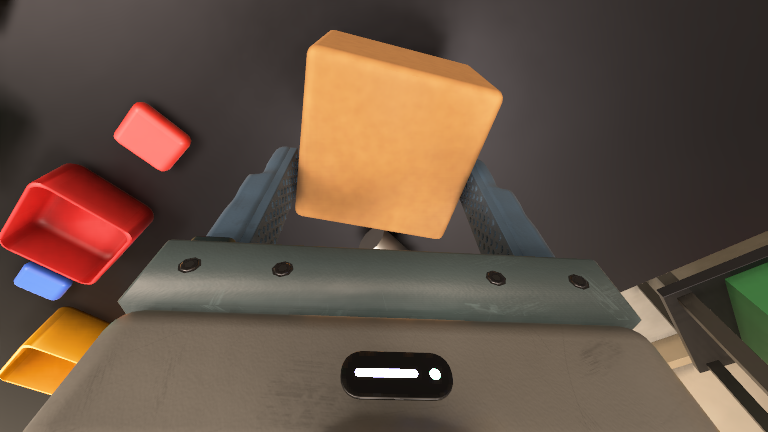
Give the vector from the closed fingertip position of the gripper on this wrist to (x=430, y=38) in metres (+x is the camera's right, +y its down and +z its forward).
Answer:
(0.031, -0.088, 0.032)

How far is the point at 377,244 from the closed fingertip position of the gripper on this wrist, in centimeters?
10.8

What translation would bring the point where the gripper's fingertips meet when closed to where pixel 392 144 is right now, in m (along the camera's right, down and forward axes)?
(0.005, -0.007, -0.028)

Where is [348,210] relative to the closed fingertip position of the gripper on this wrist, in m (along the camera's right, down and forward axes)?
(-0.016, 0.021, -0.008)

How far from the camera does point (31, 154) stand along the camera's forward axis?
236 millimetres

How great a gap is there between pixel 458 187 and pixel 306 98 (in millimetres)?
78

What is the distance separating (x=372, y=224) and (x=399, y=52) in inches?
3.30

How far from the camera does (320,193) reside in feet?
0.486

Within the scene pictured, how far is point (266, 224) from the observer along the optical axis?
0.365 feet

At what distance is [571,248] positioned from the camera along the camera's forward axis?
0.988 ft

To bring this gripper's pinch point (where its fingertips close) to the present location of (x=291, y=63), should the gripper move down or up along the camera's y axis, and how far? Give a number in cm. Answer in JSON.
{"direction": "up", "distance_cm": 7.5}

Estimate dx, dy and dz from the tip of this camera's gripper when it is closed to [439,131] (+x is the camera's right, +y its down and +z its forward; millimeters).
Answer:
(25, -12, -31)

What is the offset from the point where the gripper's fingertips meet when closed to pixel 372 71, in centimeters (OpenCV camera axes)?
(-0.3, -3.1, -4.6)

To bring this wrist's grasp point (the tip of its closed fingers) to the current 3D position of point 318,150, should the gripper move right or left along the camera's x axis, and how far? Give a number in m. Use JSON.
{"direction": "left", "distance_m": 0.027}

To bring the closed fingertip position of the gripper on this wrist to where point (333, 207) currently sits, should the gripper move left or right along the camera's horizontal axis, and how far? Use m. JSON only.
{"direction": "left", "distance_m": 0.024}

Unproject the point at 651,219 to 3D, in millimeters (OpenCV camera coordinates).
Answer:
(244, 3, 281)

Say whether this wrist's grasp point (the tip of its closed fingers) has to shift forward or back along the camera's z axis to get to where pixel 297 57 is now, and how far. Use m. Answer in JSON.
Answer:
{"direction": "forward", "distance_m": 0.037}

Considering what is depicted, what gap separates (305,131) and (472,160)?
0.245 feet

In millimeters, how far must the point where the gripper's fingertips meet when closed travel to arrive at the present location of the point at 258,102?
115

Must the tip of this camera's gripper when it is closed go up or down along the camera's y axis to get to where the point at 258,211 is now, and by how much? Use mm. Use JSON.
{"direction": "down", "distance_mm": 23}
